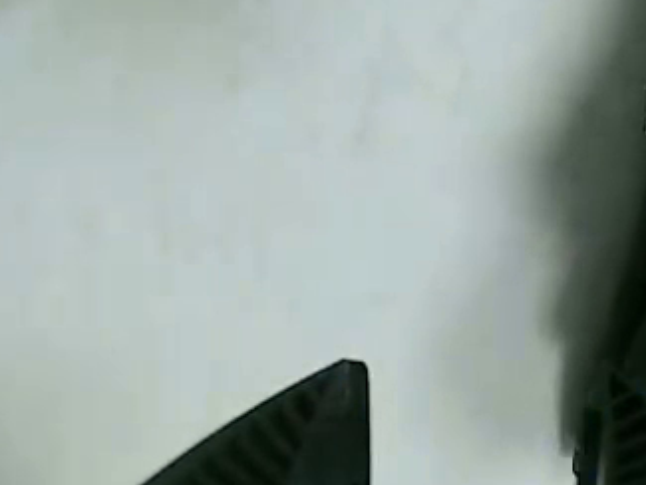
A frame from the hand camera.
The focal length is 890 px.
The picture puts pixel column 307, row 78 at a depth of 227 millimeters.
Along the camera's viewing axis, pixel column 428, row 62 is 229 millimeters out.
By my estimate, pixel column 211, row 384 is 233 millimeters from the camera.
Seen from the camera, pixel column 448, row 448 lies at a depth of 239 millimeters.
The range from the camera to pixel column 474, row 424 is 239 millimeters.
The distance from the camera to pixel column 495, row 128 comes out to 232 millimeters.
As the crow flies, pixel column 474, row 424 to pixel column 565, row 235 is 57 millimeters.
